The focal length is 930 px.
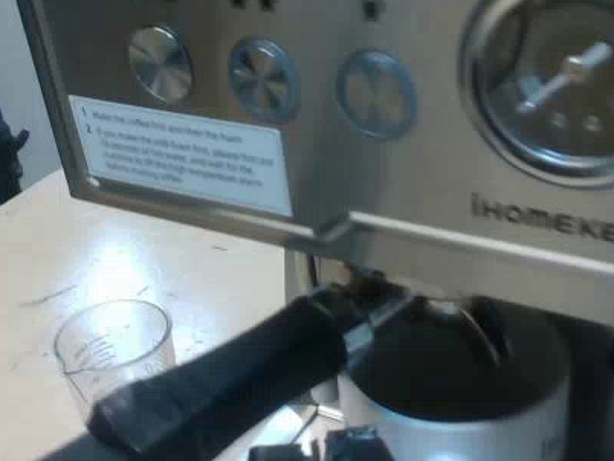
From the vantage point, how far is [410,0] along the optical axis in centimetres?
20.0

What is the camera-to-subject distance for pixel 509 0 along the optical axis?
0.19 metres

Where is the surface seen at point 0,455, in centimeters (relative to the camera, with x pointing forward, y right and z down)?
(51.8, -17.1, 12.6)

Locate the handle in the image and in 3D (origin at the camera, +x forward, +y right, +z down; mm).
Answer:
(156, 431), at (235, -38, 51)

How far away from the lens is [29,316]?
24.95 inches

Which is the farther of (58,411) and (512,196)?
(58,411)

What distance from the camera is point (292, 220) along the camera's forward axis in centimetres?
24.5

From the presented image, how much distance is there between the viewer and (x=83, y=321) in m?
0.43

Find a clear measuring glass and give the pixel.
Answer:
(115, 362)

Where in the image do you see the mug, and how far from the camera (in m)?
(469, 446), 0.297 m

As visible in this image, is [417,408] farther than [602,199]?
Yes

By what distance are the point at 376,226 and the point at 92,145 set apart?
91 millimetres

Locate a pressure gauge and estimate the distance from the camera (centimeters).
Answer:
(576,72), 19.0 centimeters

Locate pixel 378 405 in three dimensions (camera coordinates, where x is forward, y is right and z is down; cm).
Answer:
(30.5, 2.4, 5.8)

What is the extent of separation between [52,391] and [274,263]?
0.596 feet

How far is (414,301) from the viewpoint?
0.971 ft

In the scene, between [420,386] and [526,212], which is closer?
[526,212]

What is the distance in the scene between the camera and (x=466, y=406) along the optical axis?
1.021 ft

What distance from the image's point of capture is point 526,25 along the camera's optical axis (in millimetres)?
190

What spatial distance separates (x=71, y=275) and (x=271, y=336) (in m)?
0.44

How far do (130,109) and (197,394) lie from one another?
3.12 inches
